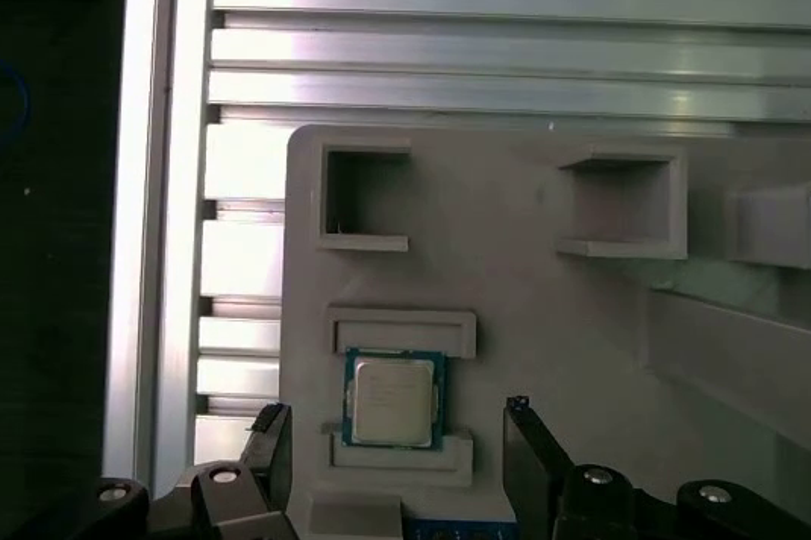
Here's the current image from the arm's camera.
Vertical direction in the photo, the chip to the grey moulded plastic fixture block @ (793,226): up.
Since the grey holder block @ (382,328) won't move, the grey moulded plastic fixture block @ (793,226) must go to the left in the image to meet it.
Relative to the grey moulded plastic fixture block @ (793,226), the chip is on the left in the image.
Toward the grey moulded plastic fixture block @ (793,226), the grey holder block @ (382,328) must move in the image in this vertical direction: up.
